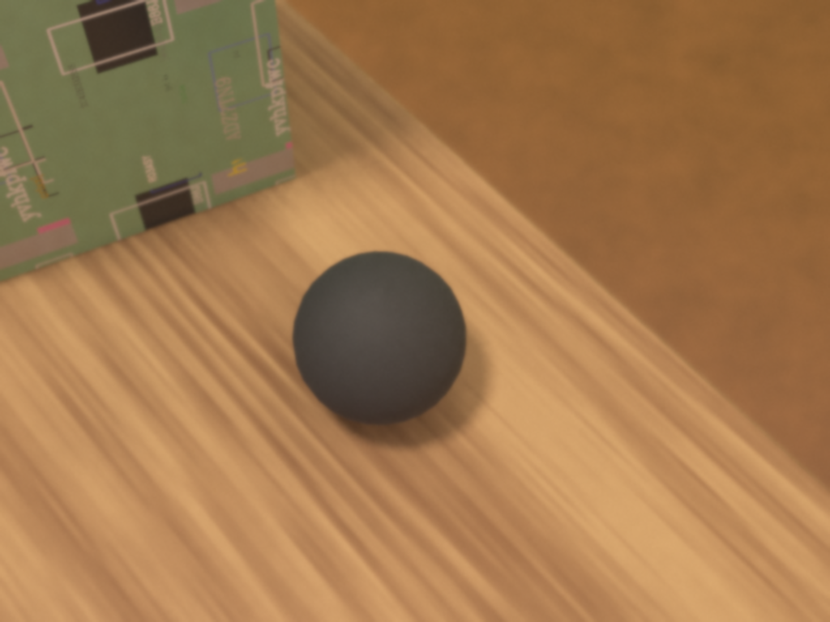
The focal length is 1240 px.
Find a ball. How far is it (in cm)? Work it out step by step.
Position in the image: (379, 338)
Opposite edges: (292, 338), (466, 338)
Span in the image = 466 - 292 = 174 px
Actual span: about 4.3 cm
Distance = focal length * actual span / span in the image = 1240 * 4.3 / 174 = 30.6 cm
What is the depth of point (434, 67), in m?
1.559
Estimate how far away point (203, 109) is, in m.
0.324
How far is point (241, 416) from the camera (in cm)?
32.6
